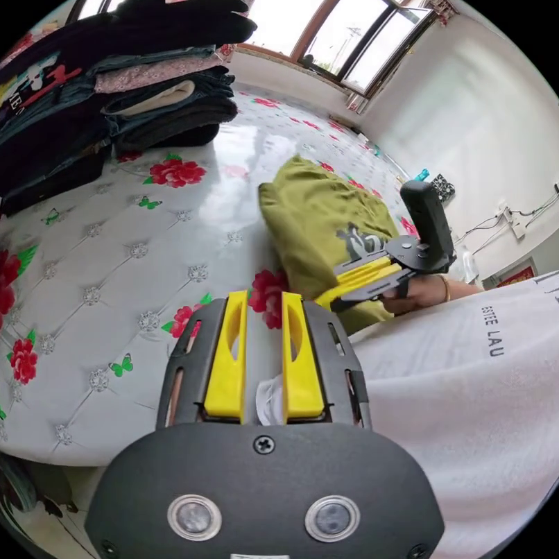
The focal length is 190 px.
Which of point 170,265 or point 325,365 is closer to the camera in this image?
point 325,365

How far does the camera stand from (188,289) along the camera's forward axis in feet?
0.943

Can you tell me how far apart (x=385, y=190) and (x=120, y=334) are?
1270 millimetres

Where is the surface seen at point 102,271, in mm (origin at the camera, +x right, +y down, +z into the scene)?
(-286, -19, 237)

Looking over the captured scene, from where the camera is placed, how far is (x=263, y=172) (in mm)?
535

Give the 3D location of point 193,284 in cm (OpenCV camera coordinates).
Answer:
(-13.9, 0.6, 29.5)

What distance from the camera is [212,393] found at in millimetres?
61

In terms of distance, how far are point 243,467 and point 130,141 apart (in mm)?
645

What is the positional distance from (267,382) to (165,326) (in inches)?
6.78

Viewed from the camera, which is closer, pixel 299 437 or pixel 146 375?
pixel 299 437

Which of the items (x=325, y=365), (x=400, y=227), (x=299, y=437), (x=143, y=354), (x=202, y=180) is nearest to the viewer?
(x=299, y=437)

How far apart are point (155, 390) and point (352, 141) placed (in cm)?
190.3

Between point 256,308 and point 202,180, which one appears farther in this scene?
point 202,180

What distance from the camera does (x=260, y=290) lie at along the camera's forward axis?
0.337 meters

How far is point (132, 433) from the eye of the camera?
153 mm

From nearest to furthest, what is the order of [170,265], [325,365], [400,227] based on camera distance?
[325,365]
[170,265]
[400,227]

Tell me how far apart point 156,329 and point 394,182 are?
5.341 ft

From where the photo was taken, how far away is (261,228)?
0.409 m

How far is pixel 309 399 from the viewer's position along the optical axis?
0.204 feet

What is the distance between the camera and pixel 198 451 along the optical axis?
0.125 feet

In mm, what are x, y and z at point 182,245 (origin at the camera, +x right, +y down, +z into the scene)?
(-172, -62, 318)

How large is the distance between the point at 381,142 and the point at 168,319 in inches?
94.95

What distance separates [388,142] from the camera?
61.93 inches
